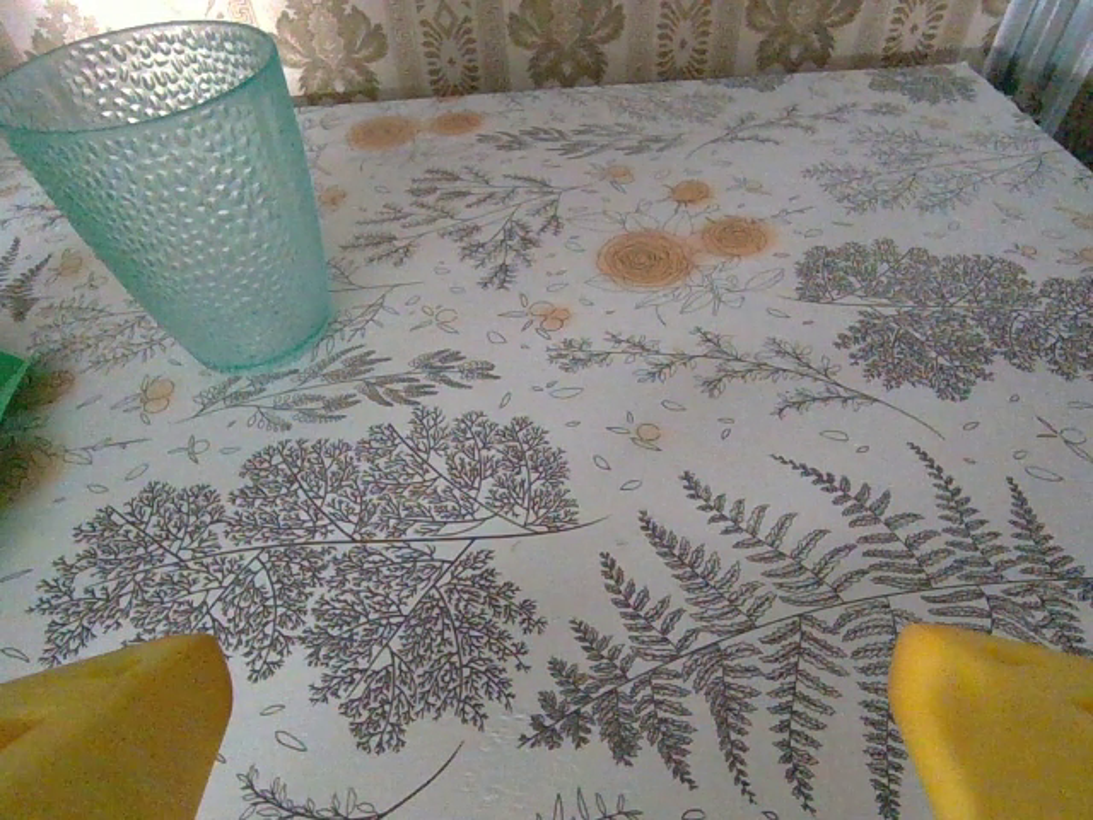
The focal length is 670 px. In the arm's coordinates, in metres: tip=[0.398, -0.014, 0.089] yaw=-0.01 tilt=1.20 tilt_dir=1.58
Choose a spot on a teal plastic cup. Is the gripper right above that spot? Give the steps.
Teal plastic cup: pixel (180, 188)
Where the gripper would land: (576, 801)
Offset right in the image ≈ -0.102 m
Offset up in the image ≈ 0.131 m
Image right, in the arm's axes = (cos(yaw), sin(yaw)) = (cos(-0.01), sin(-0.01)) = (1.000, -0.010)
Image up, in the arm's axes = (-sin(yaw), cos(yaw)) = (0.010, 1.000)
Move = offset right * image right + offset up * image up = -0.102 * (1.000, -0.010) + 0.131 * (0.010, 1.000) = (-0.101, 0.132) m
Target = tip + move = (0.398, -0.014) + (-0.101, 0.132) = (0.297, 0.118) m
Length of the move = sqrt((-0.101)^2 + 0.132^2) = 0.166 m
Lined up (within 0.02 m)? 0.166 >= 0.02, so no
